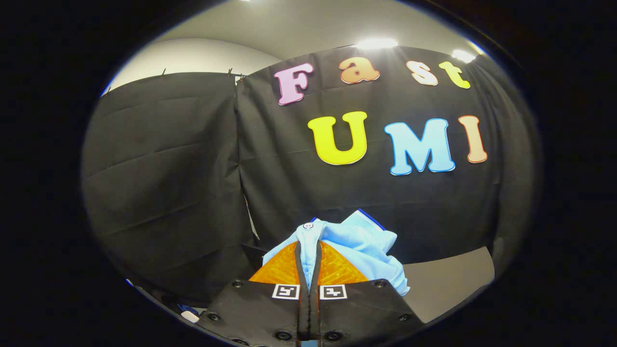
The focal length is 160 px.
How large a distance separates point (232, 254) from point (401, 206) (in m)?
1.060

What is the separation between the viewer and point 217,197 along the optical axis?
791mm

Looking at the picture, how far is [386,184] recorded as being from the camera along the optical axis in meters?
0.770

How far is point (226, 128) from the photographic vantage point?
2.829 ft

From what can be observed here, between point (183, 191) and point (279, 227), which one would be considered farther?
point (279, 227)

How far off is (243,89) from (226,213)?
98.8 cm

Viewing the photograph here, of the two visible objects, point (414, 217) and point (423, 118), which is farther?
point (414, 217)

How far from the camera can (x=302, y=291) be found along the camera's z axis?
0.063 m

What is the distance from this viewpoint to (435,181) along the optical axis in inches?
25.77

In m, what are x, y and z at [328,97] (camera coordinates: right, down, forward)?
(0.085, -0.542, 0.789)

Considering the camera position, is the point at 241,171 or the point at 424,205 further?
the point at 241,171

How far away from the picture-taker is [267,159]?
2.977ft

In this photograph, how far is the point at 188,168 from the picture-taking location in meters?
0.664

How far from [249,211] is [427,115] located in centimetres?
123.2

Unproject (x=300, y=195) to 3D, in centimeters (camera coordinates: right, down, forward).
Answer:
(-7.8, 10.5, 93.2)

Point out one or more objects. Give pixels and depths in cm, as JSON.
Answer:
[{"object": "black cloth wall", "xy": [193, 168], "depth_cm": 68.9}]

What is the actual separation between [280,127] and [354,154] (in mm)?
466

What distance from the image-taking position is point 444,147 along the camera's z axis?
59.8 cm
